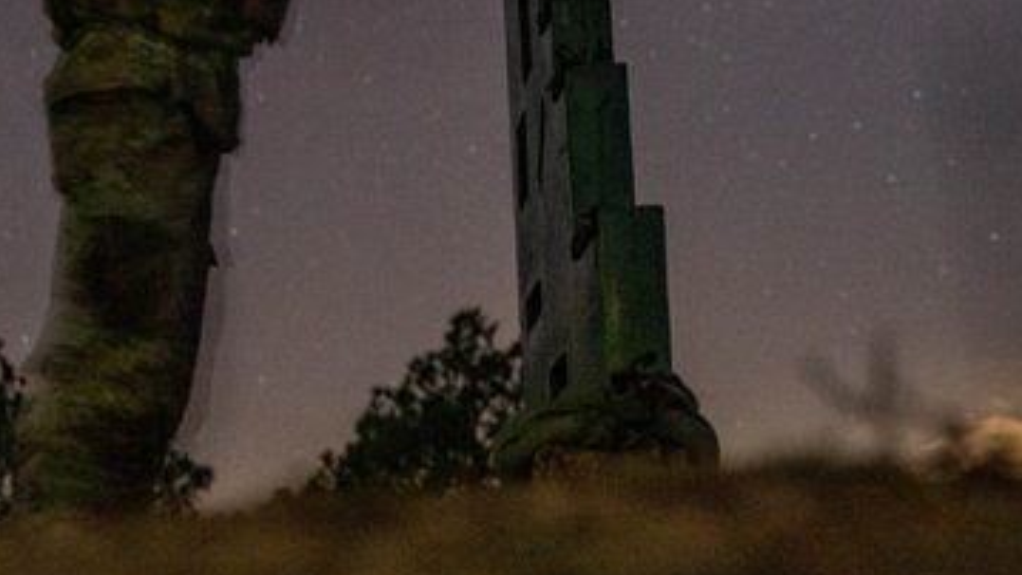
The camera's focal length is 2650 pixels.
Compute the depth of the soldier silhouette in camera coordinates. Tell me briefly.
Around 4.73 meters.
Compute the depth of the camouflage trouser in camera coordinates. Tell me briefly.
Around 4.54 meters.
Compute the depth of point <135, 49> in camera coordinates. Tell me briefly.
Around 4.65 meters.
